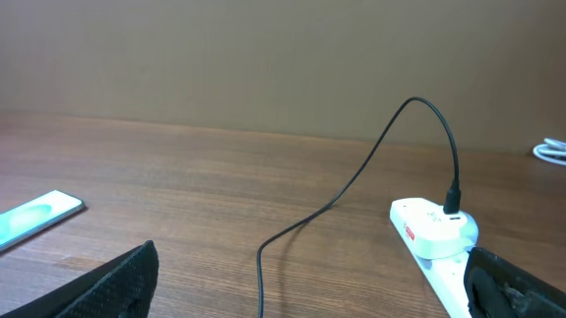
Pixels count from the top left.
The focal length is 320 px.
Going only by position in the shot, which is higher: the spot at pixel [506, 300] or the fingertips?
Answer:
The fingertips are higher in the shot.
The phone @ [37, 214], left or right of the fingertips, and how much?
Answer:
33.8 cm left, more or less.
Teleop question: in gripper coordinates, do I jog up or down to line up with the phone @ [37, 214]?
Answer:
Go down.
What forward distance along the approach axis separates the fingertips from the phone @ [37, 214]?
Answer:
Approx. 24.3 cm.
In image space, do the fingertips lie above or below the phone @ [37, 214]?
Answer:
The fingertips appear below the phone @ [37, 214] in the picture.
